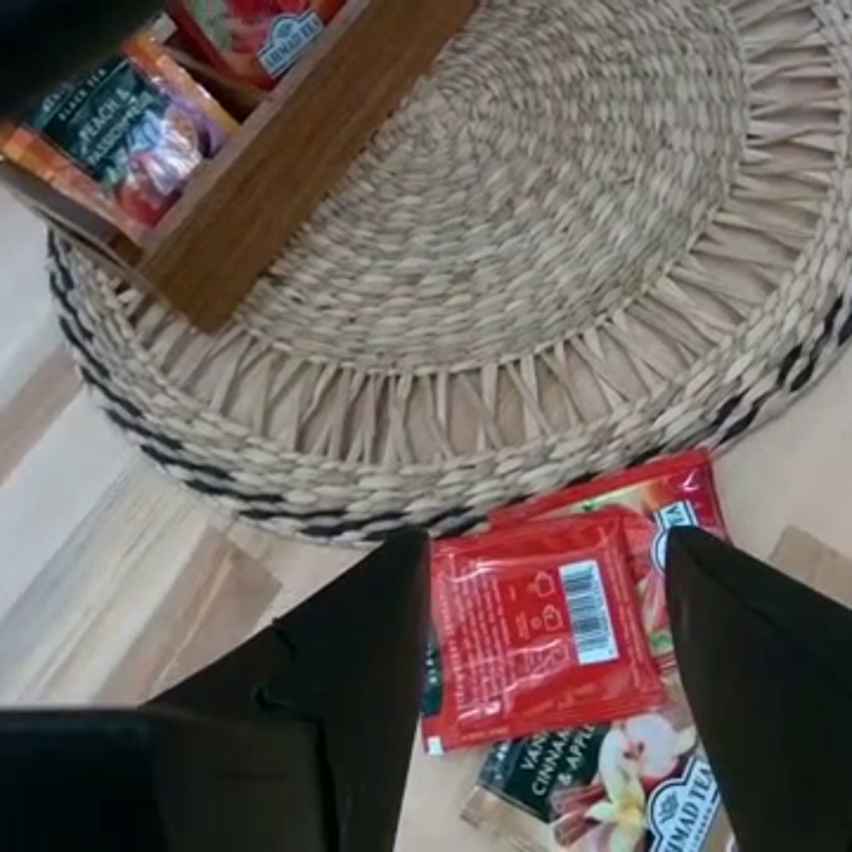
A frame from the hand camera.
As viewed by the camera, the dark green vanilla sachet located at (x=609, y=770) sits, relative to the gripper fingers, on the right.
In camera directions, the red sachet located at (x=526, y=621) must be moved to the dark green vanilla sachet located at (x=609, y=770) by 2.4 centimeters right, 4.2 centimeters down and 1.2 centimeters back.
